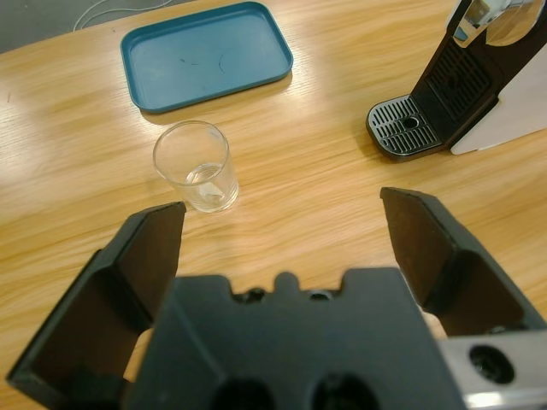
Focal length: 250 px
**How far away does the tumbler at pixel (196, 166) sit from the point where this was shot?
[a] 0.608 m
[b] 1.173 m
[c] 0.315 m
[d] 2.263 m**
[c] 0.315 m

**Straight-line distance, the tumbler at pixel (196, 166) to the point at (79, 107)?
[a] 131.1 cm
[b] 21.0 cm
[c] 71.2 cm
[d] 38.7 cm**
[b] 21.0 cm

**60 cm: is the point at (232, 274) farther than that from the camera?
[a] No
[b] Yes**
[a] No

